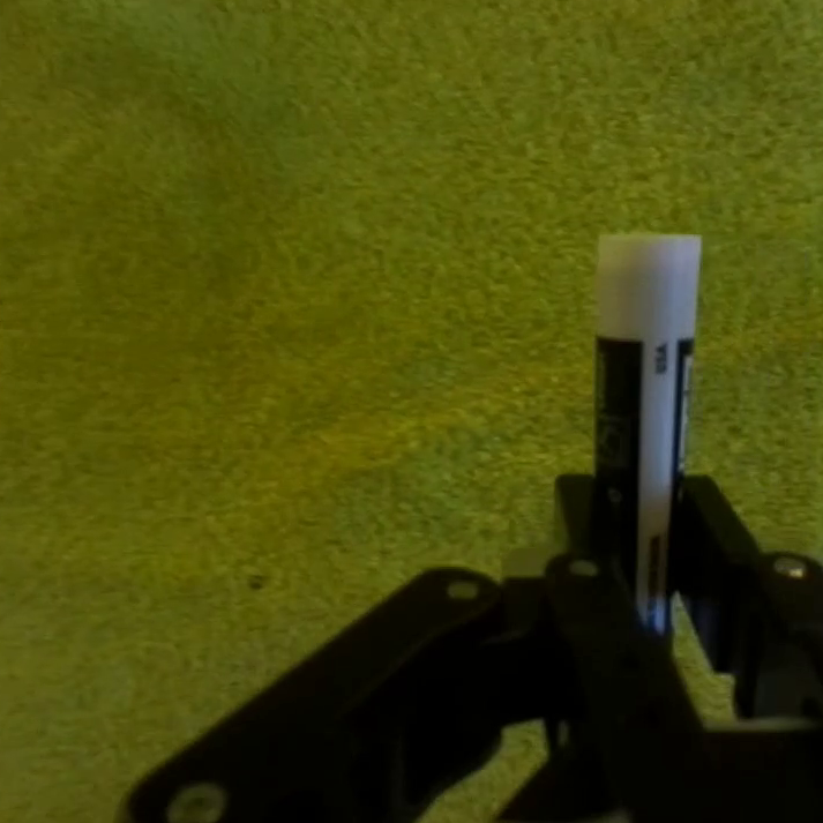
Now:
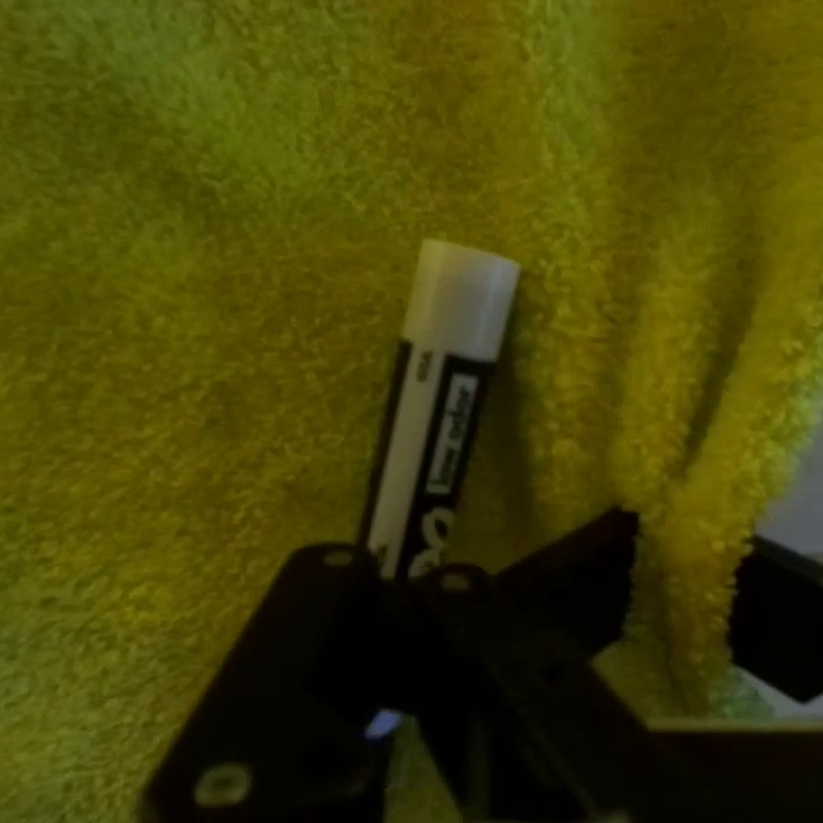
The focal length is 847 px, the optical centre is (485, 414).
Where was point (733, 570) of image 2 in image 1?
on the gripper
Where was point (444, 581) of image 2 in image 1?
on the gripper
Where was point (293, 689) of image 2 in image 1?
on the gripper
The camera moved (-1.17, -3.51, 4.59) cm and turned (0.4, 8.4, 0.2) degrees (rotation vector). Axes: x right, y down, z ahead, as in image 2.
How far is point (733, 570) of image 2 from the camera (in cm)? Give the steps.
In image 1: it moves with the camera, so can't triangulate
Depth by eye ≈ 13.1 cm
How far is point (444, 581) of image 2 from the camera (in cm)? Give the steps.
In image 1: it moves with the camera, so can't triangulate
Depth by eye ≈ 11.9 cm
